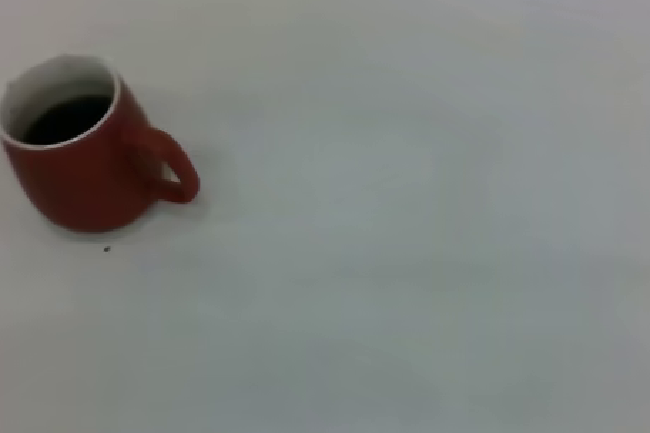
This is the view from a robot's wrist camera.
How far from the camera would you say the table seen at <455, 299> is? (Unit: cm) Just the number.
54.7
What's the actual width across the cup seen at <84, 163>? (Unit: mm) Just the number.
90
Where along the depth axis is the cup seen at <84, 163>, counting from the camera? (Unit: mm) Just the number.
536
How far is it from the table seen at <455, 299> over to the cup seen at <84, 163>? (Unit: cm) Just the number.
24.5
